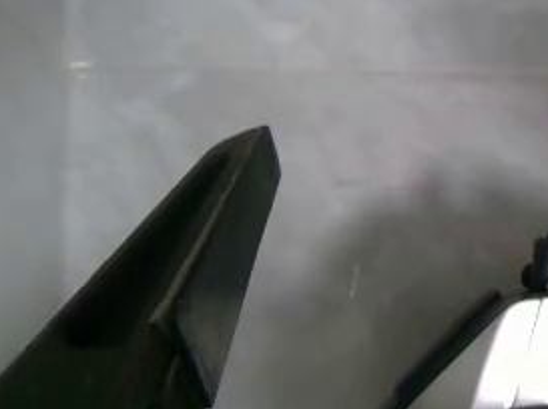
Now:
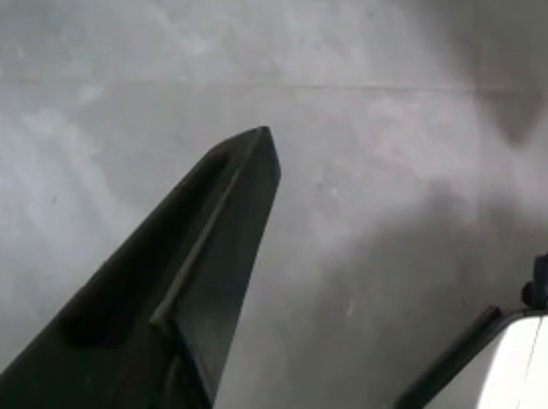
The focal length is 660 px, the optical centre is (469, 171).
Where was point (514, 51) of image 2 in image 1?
out of view
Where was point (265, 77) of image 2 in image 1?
[350, 63]
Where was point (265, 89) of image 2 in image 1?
[351, 75]
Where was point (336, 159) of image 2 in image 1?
[420, 145]
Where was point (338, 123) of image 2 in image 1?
[421, 109]
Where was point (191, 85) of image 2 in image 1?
[278, 72]
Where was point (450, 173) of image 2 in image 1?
[531, 158]
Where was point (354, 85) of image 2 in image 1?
[436, 71]
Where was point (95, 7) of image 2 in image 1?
out of view
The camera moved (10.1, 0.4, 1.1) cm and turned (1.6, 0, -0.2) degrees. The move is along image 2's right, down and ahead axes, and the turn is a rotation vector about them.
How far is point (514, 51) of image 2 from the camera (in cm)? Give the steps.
Match in image 1: out of view, so can't triangulate
Depth ≈ 84.8 cm
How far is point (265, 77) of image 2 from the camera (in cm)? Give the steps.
Match in image 1: (350, 63)
Lens distortion: small
With the camera's turn undone = (350, 63) rotated by (-1.6, 0, 0.2) degrees = (351, 81)
Parallax in x = 351 - 265 = 86 px
Pixels from centre = 351 - 469 = -118 px
Depth = (focal length * move right - pixels from centre * move ahead) / parallax = (660 * 10.1 - (-118) * 1.1) / 86 = (6666 - (-129.8)) / 86 = 6795.8 / 86 = 79.0 cm
